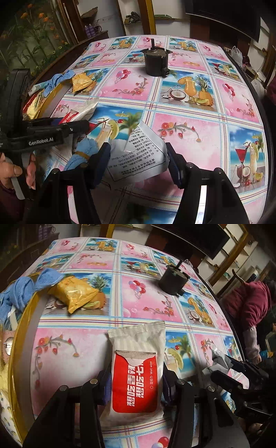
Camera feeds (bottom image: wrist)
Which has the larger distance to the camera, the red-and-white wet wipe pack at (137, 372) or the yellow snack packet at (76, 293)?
The yellow snack packet
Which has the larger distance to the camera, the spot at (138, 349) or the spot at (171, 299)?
The spot at (171, 299)
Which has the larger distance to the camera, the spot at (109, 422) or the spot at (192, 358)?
The spot at (192, 358)
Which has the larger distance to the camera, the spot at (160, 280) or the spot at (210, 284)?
The spot at (210, 284)
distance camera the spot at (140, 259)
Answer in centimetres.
30.7 centimeters
